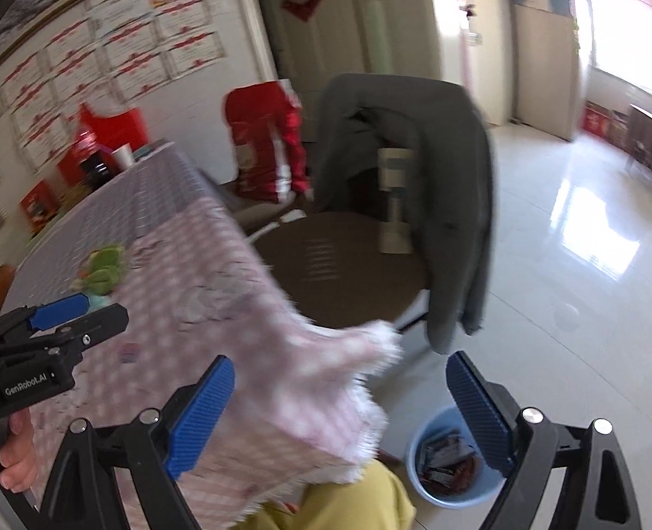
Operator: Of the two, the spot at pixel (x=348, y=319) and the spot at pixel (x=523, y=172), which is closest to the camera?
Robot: Of the spot at pixel (x=523, y=172) and the spot at pixel (x=348, y=319), the one nearer the lens is the spot at pixel (x=348, y=319).
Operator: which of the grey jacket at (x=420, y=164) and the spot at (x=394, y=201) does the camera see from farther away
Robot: Of the pair the grey jacket at (x=420, y=164) and the spot at (x=394, y=201), the one farther out is the spot at (x=394, y=201).
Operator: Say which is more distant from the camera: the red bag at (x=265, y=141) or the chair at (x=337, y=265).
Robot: Of the two, the red bag at (x=265, y=141) and the chair at (x=337, y=265), the farther is the red bag.
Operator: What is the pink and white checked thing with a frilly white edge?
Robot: a tablecloth
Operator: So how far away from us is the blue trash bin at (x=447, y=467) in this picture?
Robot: The camera depth at the blue trash bin at (x=447, y=467) is 56.3 cm.
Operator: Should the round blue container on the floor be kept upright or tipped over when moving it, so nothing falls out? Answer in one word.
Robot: Upright
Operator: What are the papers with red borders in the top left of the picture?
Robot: They look like certificates stuck up on the wall.
